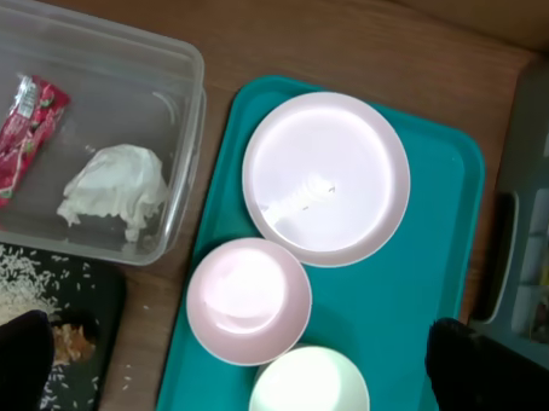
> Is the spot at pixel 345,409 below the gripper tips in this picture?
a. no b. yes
b. yes
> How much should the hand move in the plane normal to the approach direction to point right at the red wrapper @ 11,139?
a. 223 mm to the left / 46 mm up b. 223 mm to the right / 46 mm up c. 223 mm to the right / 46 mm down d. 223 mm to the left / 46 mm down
d. 223 mm to the left / 46 mm down
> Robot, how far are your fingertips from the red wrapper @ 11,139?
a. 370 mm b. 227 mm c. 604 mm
a. 370 mm
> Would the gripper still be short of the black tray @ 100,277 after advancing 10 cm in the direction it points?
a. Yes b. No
a. Yes
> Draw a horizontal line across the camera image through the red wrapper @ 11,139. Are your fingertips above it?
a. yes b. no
b. no
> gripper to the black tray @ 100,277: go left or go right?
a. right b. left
b. left
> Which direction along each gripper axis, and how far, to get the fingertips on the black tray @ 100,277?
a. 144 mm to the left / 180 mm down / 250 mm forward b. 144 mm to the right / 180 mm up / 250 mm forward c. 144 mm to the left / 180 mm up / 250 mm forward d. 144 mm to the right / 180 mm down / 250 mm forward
a. 144 mm to the left / 180 mm down / 250 mm forward
